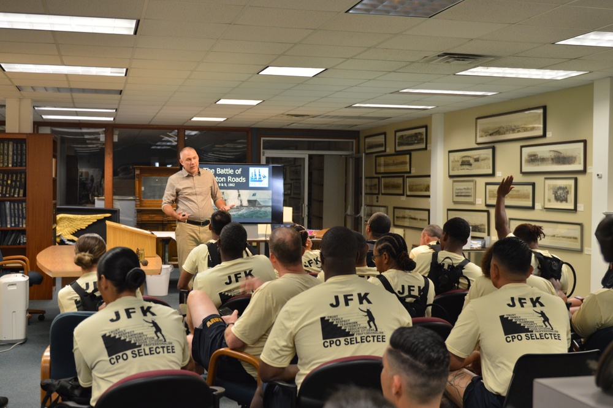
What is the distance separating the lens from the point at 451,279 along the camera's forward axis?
153 inches

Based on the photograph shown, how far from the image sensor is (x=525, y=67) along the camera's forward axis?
640 centimetres

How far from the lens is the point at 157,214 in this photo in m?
11.4

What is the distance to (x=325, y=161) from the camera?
1366 cm

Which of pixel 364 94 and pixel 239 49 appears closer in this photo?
pixel 239 49

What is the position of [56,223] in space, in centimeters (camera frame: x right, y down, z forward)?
(-344, 26, 809)

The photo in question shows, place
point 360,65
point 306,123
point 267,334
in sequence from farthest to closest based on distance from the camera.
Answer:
point 306,123 → point 360,65 → point 267,334

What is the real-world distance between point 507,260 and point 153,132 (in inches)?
436

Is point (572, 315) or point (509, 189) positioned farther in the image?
point (509, 189)

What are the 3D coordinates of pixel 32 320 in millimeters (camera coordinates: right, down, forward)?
(-2997, 1272, 6445)

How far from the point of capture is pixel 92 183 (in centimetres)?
1259

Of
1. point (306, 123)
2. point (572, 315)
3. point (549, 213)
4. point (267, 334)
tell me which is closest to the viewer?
point (267, 334)

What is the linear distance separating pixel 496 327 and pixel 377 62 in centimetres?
427

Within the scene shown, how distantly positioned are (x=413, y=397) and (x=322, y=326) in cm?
93

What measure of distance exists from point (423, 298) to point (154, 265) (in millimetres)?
2869

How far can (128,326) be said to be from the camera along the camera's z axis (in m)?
2.13

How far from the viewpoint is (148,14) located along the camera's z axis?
4461mm

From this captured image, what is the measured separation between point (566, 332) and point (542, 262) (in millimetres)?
1483

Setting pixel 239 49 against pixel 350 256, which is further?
pixel 239 49

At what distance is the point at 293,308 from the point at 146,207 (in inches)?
382

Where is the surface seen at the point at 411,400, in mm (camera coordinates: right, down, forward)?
(234, 441, 1323)

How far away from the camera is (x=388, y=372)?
138cm

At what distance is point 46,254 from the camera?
20.2 feet
